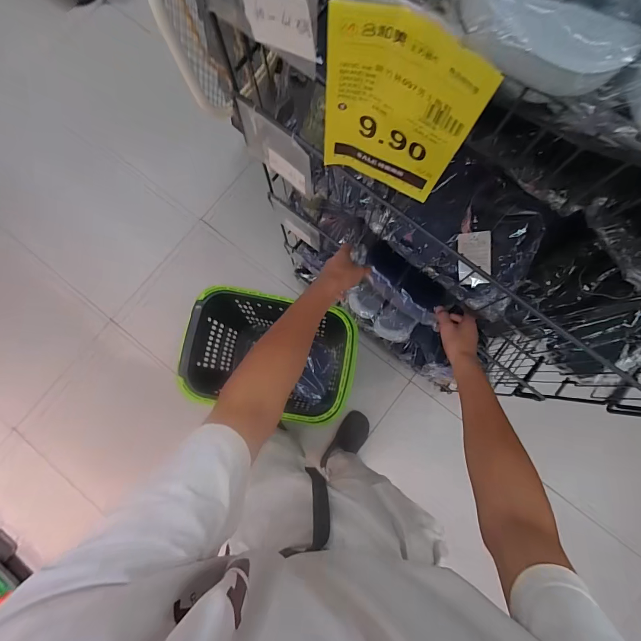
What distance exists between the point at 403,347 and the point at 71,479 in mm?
1651

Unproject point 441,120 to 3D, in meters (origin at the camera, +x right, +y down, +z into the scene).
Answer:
(0.109, -0.177, 0.310)

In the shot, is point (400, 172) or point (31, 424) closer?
point (400, 172)

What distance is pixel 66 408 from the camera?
1.591 m

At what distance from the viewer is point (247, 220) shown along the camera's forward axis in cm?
183.1

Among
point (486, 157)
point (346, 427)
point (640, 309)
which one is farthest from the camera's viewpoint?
point (346, 427)

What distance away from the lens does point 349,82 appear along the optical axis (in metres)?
0.322

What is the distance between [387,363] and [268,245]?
0.946 m

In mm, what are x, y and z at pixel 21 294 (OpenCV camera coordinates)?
(-1354, -114, 1569)

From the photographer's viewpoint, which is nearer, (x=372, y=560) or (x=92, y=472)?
(x=372, y=560)

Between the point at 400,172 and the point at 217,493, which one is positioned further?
the point at 400,172

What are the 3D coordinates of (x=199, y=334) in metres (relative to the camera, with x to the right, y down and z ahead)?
(-0.389, 0.050, 1.106)

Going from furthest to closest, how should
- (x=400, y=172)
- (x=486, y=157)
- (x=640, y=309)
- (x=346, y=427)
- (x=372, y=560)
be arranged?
(x=346, y=427), (x=640, y=309), (x=486, y=157), (x=400, y=172), (x=372, y=560)

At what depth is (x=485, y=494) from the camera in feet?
1.327

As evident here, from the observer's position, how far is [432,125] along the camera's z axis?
320 mm

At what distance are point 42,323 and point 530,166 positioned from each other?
195.9cm

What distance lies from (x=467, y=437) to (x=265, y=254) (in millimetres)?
1633

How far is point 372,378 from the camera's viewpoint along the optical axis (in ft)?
4.868

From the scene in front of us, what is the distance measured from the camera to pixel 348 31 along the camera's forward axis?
0.900 feet

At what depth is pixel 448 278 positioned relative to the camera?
57.6 centimetres

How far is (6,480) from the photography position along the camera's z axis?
4.886 ft

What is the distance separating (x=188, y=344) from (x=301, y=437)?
2.147ft

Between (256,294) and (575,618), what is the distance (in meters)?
0.999
